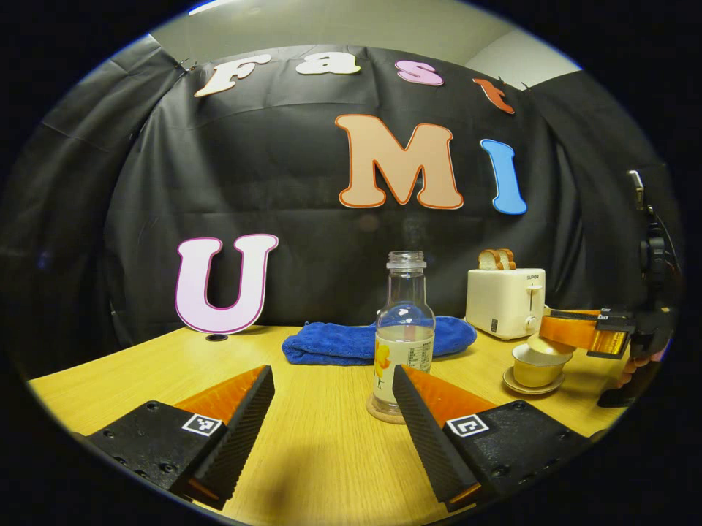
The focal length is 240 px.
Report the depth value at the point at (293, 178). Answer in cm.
around 55.2 cm
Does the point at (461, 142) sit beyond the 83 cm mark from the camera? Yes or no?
no
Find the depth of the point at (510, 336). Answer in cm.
around 36.9 cm
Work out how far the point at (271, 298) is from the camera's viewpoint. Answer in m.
around 0.570 m
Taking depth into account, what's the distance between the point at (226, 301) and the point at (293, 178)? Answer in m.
around 0.401 m
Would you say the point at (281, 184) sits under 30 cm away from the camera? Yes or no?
no
